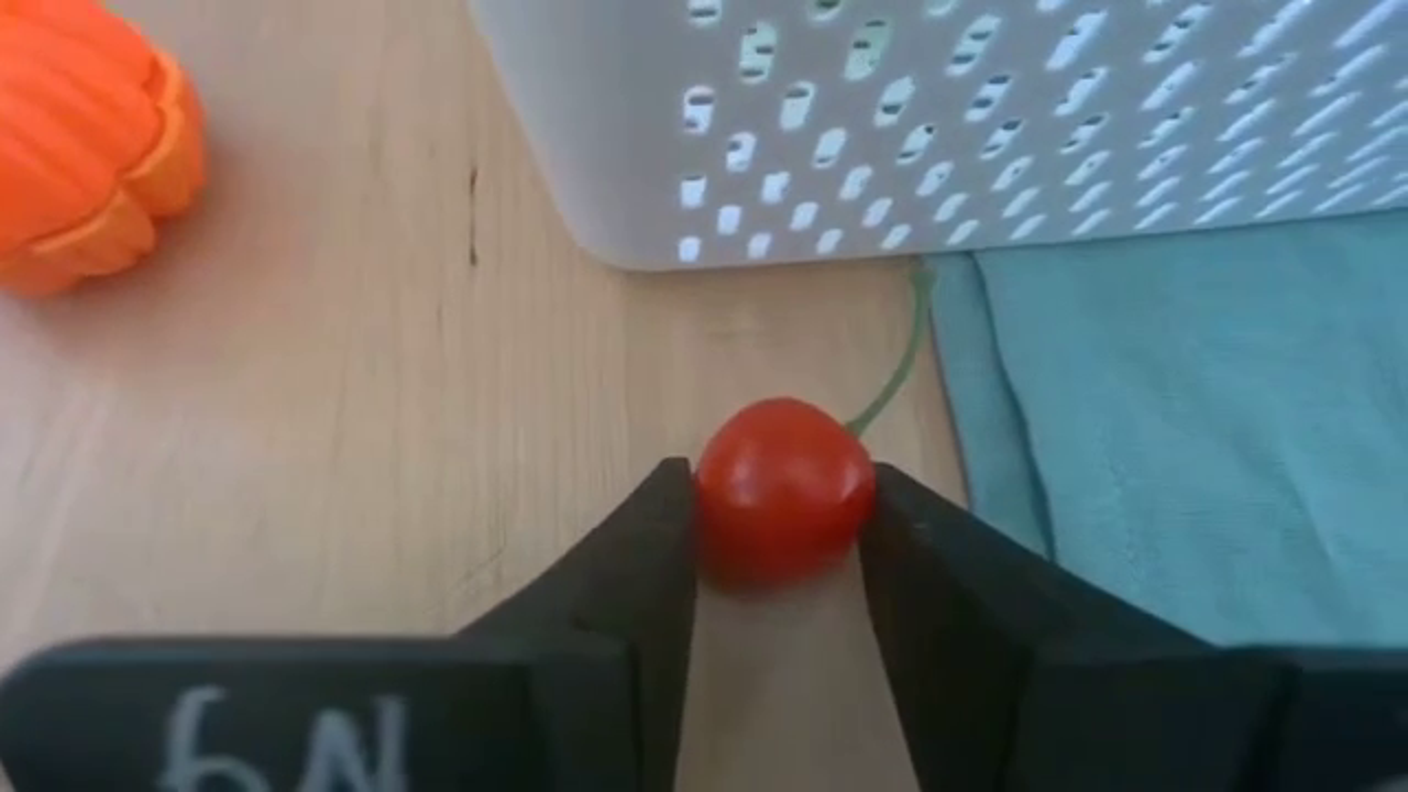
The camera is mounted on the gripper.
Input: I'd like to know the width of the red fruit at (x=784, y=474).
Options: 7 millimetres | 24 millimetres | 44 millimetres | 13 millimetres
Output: 24 millimetres
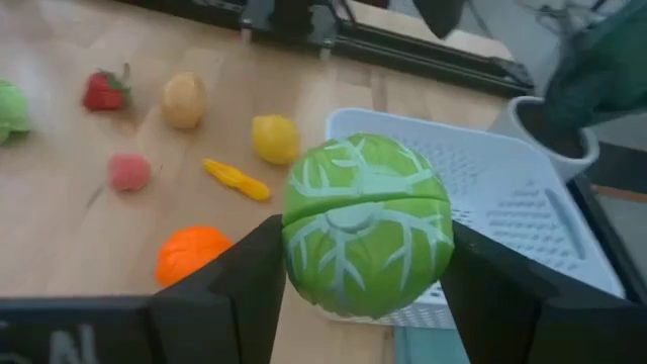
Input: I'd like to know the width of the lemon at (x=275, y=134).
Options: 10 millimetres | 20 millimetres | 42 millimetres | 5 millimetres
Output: 42 millimetres
